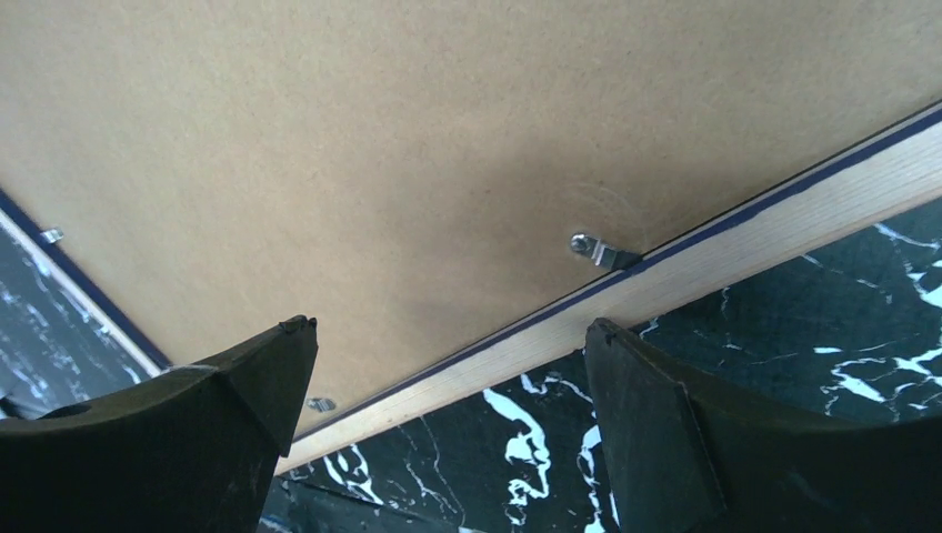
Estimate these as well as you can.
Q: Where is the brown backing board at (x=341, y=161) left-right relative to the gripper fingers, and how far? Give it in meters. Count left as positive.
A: 0.041
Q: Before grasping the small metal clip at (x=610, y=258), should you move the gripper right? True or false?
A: True
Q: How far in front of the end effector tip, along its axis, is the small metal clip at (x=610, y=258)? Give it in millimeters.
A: 20
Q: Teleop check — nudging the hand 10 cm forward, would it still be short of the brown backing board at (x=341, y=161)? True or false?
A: False
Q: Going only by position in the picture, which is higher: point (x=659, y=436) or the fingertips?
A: The fingertips
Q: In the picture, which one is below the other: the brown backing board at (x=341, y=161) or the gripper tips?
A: The gripper tips
